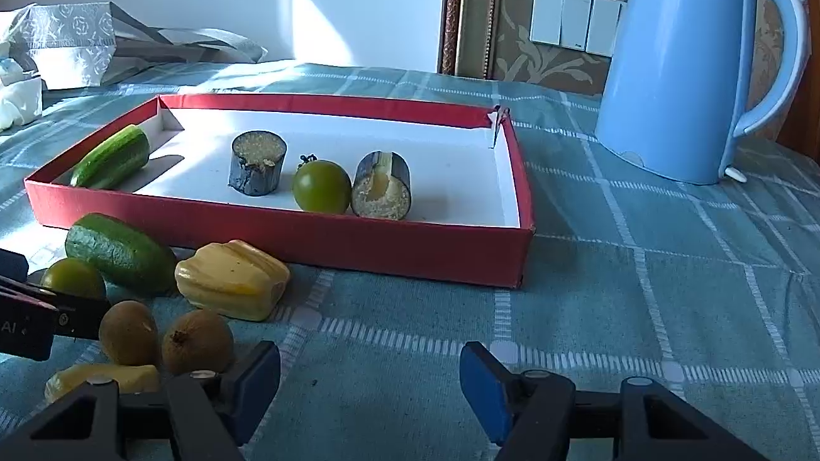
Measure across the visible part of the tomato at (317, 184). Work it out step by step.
Actual span ~ 3.4 cm
Edges: (292, 182), (350, 187)
Apparent span = sqrt((350 - 292)**2 + (187 - 182)**2) = 58 px
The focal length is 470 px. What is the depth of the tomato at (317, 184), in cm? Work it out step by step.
Distance = focal length * actual span / apparent span = 470 * 3.4 / 58 = 27.6 cm
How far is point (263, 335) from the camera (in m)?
0.202
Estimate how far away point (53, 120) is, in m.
0.456
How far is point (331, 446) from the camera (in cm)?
15.8
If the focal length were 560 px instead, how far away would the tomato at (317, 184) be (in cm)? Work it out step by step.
Distance = focal length * actual span / apparent span = 560 * 3.4 / 58 = 32.8 cm
